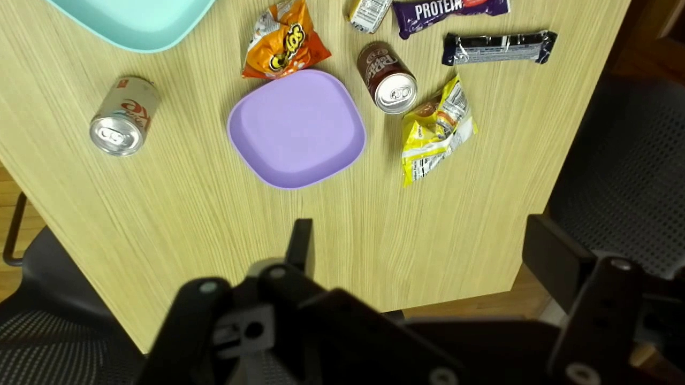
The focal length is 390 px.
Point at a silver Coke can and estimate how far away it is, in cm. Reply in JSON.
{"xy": [126, 114], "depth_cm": 43.8}
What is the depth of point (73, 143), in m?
0.556
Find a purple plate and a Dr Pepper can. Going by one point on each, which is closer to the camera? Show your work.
Purple plate: pixel (298, 128), depth ≈ 59.2 cm
Dr Pepper can: pixel (382, 75), depth ≈ 45.7 cm
Compare the depths: 45.7 < 59.2
Closer to the camera: Dr Pepper can
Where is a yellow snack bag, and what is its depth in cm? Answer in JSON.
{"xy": [436, 134], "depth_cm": 57.9}
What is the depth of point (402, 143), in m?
0.639
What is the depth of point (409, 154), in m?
0.592
